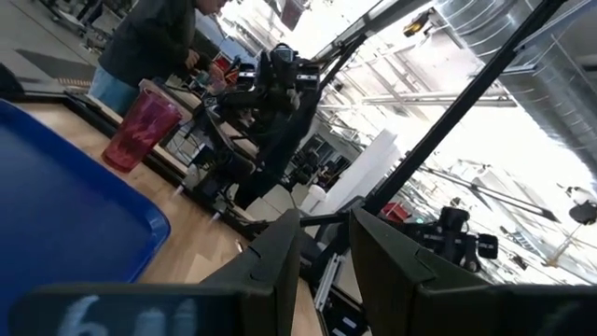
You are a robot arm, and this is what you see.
Input: Estimate how far from the lens the surface at 140,175 is. Answer in m.
Output: About 0.65 m
Input: Range to the surface at 91,20 (m)?
Output: About 4.48 m
Input: Give me the range from the camera to the surface at 571,155. Answer in m.
Output: About 2.77 m
Input: Estimate how far the surface at 571,155 lies from the surface at 339,155 in the physical scene. Answer in m.
Output: About 3.11 m
Input: Quick check: how far is the surface at 433,35 from the surface at 509,23 (m)?
Output: About 1.54 m
Input: From where the camera stands, is the surface at 339,155 or the surface at 509,23 closer?
Output: The surface at 509,23
Input: How far is the surface at 80,297 from where the picture was taken (m)?
Output: About 0.03 m
